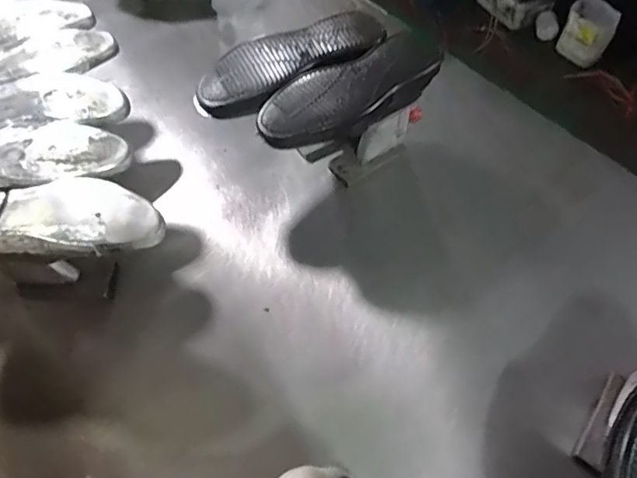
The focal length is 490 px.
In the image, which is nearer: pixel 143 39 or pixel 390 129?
pixel 390 129

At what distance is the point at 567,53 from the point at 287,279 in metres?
1.920

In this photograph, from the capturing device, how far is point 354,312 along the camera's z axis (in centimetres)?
69.4

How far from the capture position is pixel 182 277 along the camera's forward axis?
719 millimetres

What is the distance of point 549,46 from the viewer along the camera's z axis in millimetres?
2096

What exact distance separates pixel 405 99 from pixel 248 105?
22.7 centimetres

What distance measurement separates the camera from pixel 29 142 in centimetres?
61.3

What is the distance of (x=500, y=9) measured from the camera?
2044mm

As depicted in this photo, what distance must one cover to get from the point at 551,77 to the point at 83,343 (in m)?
1.893

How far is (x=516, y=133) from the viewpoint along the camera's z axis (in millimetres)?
822

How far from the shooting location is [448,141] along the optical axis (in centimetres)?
82.6

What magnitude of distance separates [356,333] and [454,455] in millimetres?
192

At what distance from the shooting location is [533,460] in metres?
0.586

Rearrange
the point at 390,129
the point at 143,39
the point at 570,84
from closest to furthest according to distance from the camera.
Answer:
the point at 390,129, the point at 143,39, the point at 570,84

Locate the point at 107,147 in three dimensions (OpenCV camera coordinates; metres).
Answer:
(-0.266, -0.115, 0.613)

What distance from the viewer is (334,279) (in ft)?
2.372

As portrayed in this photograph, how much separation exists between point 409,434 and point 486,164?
453 mm

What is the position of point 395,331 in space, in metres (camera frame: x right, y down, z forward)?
(0.108, 0.130, 0.681)

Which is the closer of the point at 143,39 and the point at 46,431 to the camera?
the point at 46,431

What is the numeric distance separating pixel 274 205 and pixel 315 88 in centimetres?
21.4

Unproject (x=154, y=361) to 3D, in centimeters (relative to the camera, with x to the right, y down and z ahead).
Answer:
(-22.2, 16.6, 65.9)

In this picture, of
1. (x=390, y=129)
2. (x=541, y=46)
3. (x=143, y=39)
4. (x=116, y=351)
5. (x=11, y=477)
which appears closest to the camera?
(x=11, y=477)

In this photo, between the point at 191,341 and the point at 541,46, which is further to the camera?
the point at 541,46
